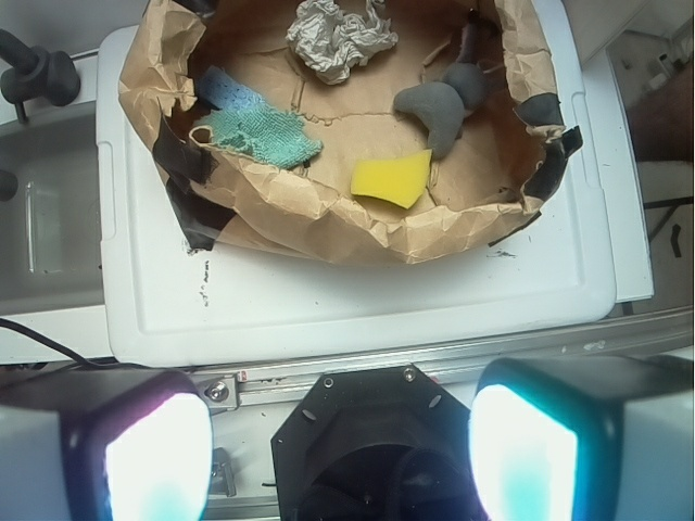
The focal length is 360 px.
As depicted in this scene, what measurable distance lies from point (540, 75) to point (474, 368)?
0.682 feet

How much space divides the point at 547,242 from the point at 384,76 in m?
0.186

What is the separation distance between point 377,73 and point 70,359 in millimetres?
347

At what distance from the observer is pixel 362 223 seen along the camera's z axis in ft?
0.594

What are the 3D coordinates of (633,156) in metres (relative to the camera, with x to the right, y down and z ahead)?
(0.263, -0.094, 0.287)

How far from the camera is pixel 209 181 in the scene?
194mm

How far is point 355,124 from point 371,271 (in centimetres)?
11.7

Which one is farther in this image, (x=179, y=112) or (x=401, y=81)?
(x=401, y=81)

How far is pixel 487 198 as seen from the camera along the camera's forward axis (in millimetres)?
277

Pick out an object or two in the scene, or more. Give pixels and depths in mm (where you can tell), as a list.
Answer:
- white paper (338, 35): 254 mm
- metal rail (433, 365)
- brown paper basin (327, 224)
- yellow sponge (392, 178): 265 mm
- teal-and-blue terry cloth (256, 126): 261 mm
- bare white tray (358, 299): 280 mm

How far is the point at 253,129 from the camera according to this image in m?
0.260

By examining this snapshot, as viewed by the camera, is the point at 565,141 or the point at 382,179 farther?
the point at 382,179

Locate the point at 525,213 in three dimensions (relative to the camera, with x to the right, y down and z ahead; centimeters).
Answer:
(10.4, -2.8, 18.8)

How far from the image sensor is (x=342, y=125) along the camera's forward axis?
0.282 m

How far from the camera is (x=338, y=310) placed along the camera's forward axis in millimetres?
280

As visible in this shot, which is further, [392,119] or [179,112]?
[392,119]

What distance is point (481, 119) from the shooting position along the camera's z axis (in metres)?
0.273

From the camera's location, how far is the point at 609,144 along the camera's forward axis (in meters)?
0.288
